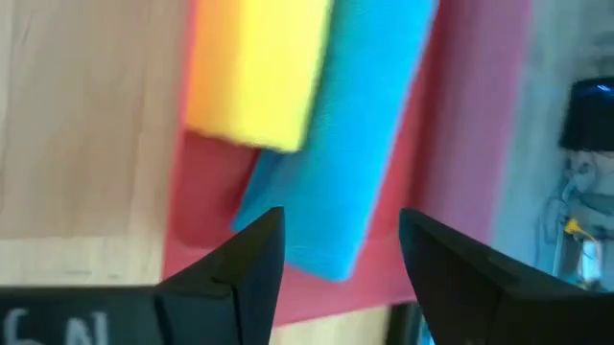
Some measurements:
end effector to the teal-blue microfiber towel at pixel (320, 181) axial: 0.05 metres
